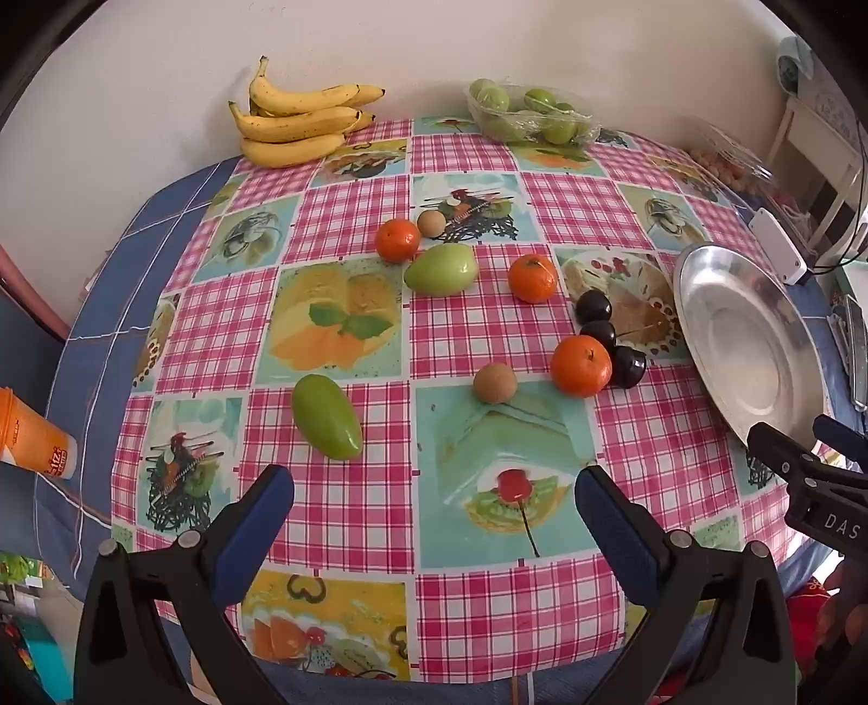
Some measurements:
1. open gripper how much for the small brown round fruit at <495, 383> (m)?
About 0.027m.
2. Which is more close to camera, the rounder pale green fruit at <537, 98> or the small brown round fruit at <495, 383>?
Closer: the small brown round fruit
